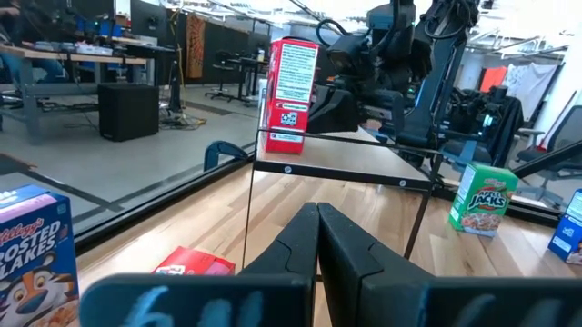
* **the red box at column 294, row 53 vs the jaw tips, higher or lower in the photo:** higher
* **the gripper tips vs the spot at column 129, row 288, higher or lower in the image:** higher
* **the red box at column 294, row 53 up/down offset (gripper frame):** 2.4 in up
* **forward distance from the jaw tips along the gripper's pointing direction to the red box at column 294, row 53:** 8.7 in
